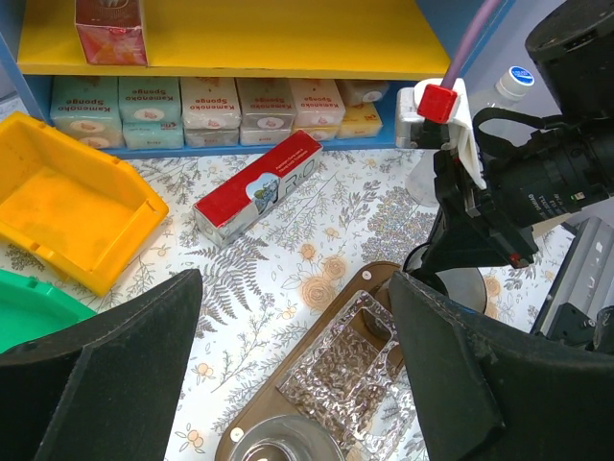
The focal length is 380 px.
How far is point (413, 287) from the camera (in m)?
0.121
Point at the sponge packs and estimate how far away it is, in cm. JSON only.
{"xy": [212, 107], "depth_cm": 46.4}
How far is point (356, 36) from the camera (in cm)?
47.0
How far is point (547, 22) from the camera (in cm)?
21.0
